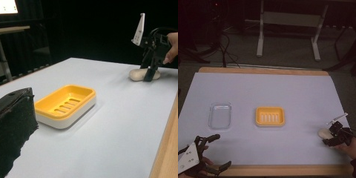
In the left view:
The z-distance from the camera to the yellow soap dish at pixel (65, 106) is 15 in.
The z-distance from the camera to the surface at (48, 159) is 10 in.
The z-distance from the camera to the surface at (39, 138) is 12 in.
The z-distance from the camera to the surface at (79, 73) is 24 in.
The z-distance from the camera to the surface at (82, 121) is 13 in.
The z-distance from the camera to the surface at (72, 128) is 12 in.
